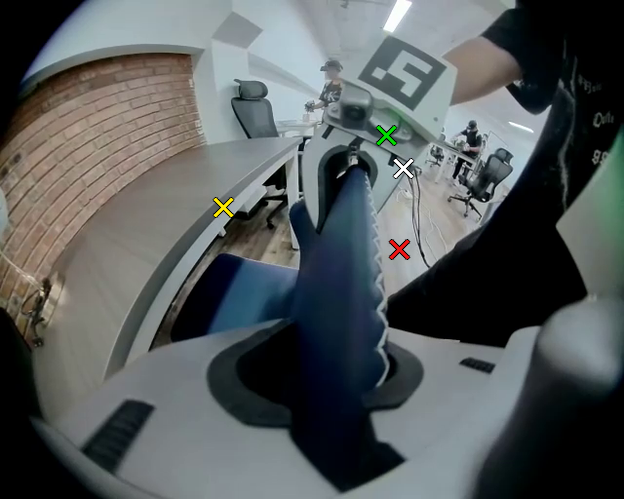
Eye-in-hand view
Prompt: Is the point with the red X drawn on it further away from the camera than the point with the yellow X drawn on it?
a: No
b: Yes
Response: b

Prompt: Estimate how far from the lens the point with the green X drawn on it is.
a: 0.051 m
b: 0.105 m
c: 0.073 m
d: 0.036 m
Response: b

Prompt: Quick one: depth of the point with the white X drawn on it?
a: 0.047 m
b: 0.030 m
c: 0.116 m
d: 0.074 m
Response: c

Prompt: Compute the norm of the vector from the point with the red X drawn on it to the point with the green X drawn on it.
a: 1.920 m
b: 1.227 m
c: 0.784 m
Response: b

